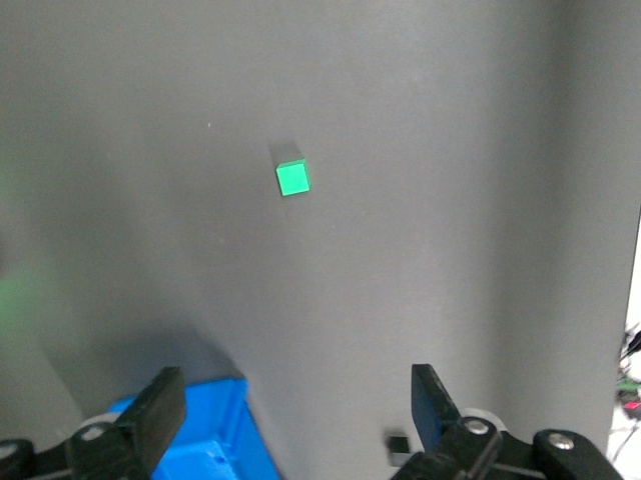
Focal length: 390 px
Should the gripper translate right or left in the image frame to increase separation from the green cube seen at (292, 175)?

Right

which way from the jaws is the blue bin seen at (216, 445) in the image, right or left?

Left

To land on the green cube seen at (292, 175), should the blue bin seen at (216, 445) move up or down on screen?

Up

